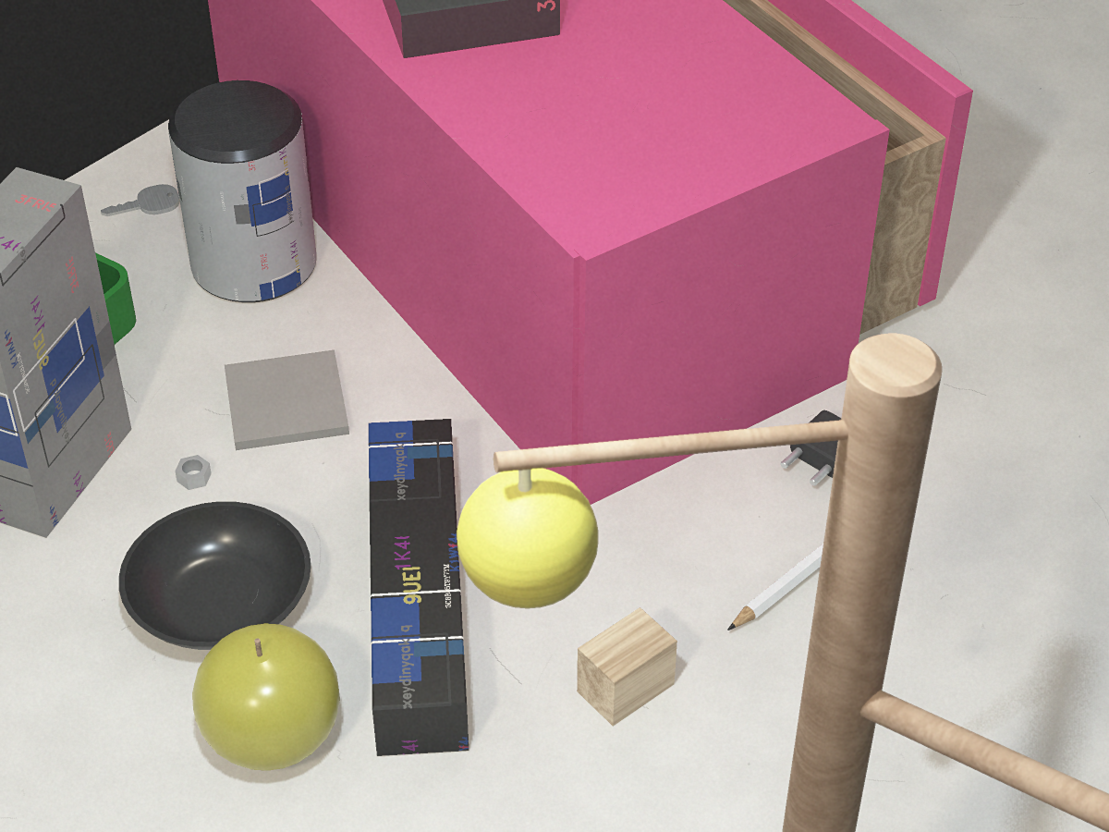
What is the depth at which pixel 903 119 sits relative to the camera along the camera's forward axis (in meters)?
1.094

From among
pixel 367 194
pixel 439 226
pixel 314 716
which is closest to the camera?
pixel 314 716

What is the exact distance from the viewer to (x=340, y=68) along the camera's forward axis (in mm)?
1104

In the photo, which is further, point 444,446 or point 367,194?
point 367,194

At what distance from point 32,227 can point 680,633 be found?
0.370m

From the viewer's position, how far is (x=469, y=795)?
0.942m

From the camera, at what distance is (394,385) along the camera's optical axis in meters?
1.134

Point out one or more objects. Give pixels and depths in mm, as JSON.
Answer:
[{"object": "ball", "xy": [528, 539], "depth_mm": 552}, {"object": "bowl", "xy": [213, 572], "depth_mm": 1032}]

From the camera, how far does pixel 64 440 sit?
1043mm

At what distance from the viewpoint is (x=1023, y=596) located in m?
1.027

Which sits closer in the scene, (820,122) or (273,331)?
(820,122)

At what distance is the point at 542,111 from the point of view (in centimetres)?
103.0

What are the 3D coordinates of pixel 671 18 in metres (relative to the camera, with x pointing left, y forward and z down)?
(-0.063, 1.089, -0.213)

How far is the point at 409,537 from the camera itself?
1.005 meters

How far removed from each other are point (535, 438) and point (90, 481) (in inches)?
9.36

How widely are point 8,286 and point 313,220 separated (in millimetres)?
309

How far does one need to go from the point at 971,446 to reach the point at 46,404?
48.8 centimetres

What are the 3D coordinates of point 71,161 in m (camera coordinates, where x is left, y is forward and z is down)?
(0.374, 1.577, -0.197)
